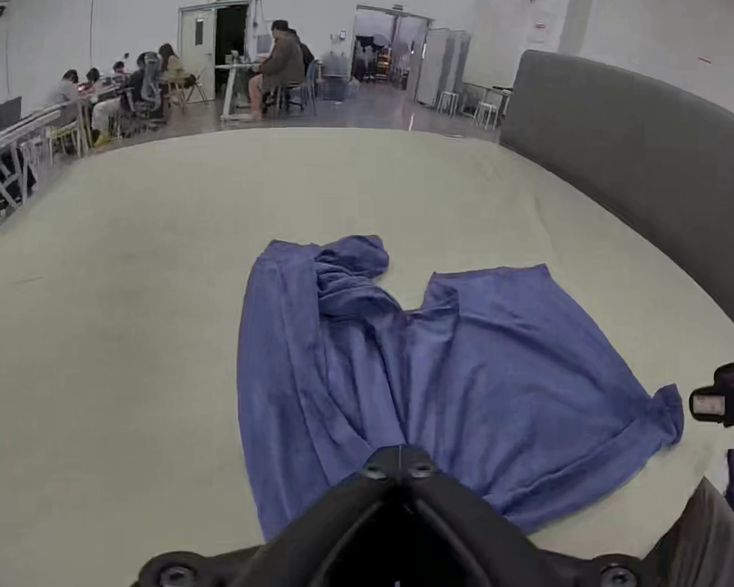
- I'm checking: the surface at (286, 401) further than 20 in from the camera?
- No
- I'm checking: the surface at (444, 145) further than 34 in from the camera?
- Yes
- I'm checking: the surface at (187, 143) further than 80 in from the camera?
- No
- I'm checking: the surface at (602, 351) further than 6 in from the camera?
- Yes
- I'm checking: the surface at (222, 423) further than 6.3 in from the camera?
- Yes
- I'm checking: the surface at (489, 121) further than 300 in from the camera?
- No
